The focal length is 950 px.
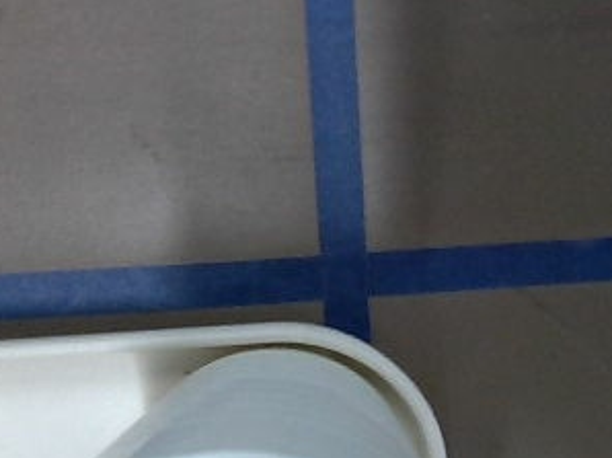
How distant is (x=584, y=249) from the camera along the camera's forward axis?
20.3 centimetres

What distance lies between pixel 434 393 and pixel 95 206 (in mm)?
83

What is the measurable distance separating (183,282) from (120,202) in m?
0.021

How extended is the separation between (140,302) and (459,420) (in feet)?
0.245

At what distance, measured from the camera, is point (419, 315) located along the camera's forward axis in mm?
208

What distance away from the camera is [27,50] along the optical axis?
201 millimetres

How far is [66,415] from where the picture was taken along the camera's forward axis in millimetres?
212

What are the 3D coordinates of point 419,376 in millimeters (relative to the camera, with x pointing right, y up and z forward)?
(25, -33, 210)

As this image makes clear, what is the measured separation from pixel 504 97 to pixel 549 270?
0.039 meters

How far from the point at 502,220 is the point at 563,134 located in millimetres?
23

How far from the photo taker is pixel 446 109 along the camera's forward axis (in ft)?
0.655

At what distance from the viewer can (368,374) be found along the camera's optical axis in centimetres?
20.1

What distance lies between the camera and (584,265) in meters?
0.204

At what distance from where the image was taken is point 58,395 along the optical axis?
0.211m

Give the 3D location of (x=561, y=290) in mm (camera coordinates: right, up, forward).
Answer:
(56, -14, 205)

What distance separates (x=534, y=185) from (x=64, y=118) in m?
0.099

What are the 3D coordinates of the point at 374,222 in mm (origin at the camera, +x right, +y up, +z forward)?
(15, 1, 205)

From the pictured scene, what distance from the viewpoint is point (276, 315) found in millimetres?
209
